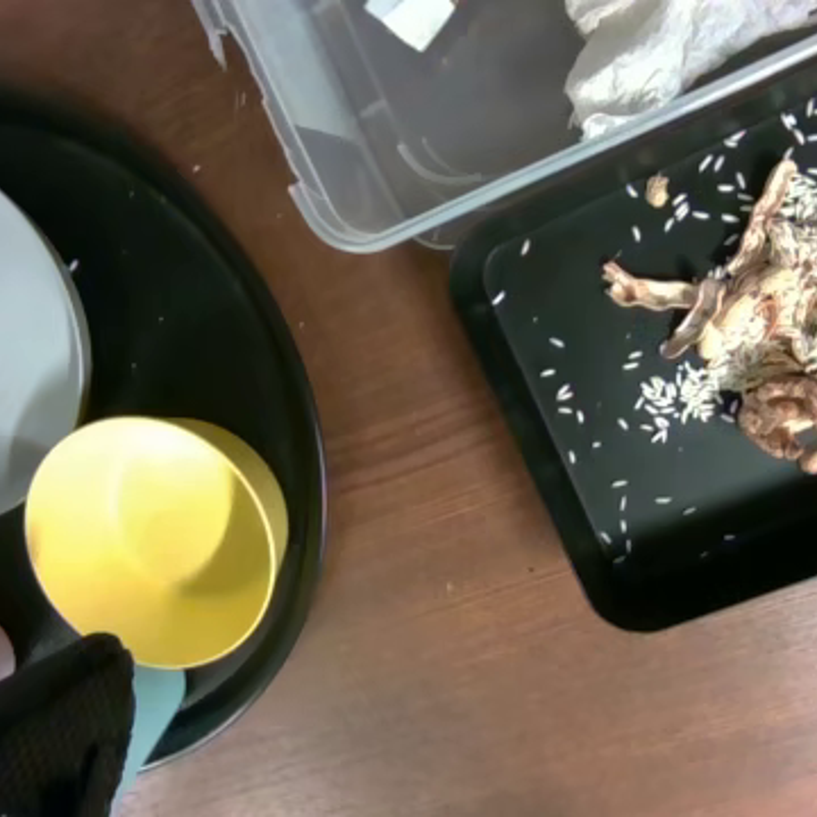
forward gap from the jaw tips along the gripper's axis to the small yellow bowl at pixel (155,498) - 24.5 centimeters.
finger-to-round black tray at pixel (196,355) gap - 29.9 centimeters.
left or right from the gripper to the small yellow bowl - Left.
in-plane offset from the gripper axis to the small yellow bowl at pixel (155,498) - Left by 16.5 centimeters, down by 12.3 centimeters.
